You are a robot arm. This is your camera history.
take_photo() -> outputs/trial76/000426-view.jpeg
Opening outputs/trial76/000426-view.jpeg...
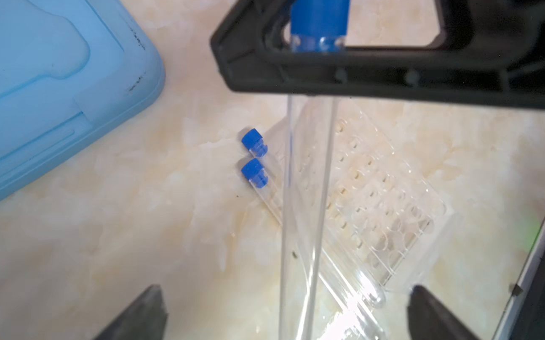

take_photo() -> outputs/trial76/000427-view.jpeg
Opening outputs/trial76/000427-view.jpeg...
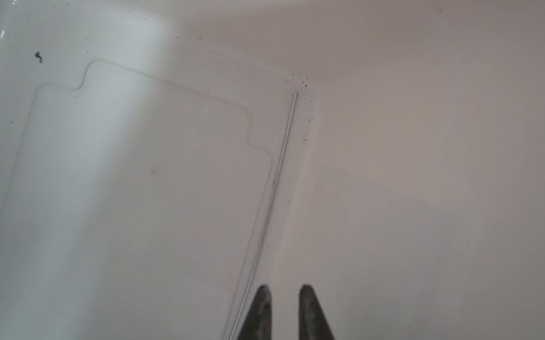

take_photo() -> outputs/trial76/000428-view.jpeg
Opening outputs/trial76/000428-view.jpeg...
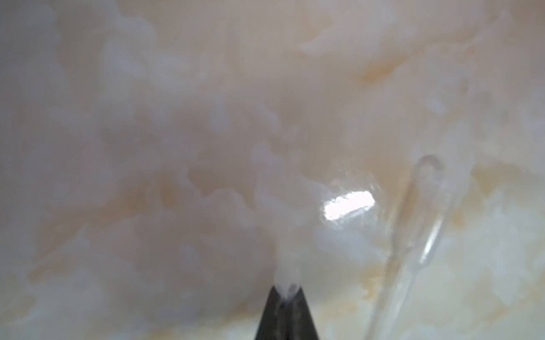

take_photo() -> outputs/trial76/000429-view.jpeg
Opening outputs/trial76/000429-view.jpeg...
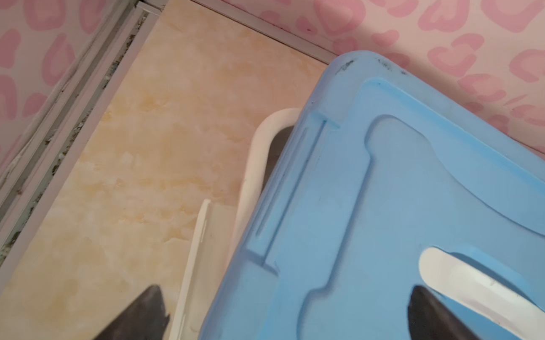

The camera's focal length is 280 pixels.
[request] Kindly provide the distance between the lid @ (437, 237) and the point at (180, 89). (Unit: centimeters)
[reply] 32.3 centimetres
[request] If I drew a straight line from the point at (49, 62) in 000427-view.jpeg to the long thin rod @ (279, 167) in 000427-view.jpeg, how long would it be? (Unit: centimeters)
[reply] 14.2 centimetres
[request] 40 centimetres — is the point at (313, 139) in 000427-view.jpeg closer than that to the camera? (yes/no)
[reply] yes
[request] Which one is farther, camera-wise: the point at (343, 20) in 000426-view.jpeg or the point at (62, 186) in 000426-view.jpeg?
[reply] the point at (62, 186) in 000426-view.jpeg
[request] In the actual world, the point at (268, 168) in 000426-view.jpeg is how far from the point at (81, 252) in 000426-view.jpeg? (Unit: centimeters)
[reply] 13.9 centimetres
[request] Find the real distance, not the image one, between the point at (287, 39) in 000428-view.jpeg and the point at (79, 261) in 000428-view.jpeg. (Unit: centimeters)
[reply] 9.9 centimetres
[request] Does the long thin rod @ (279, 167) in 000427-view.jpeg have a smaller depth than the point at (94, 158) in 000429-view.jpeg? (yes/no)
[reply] yes
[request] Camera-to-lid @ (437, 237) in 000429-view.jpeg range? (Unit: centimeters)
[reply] 20.2 centimetres
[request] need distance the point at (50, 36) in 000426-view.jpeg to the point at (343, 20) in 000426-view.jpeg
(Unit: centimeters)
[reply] 25.2 centimetres
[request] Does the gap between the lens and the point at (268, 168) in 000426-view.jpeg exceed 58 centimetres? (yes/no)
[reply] no
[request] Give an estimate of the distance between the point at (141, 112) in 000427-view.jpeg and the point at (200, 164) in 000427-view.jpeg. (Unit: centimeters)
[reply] 4.4 centimetres
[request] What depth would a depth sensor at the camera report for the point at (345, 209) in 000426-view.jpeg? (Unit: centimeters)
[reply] 24.0 centimetres
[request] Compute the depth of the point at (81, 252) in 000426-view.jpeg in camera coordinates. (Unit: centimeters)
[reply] 20.0 centimetres
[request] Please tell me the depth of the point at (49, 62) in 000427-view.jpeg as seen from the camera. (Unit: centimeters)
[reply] 15.8 centimetres
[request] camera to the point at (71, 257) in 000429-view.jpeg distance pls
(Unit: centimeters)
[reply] 31.3 centimetres
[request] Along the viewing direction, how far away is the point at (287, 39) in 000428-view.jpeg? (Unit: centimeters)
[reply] 8.6 centimetres
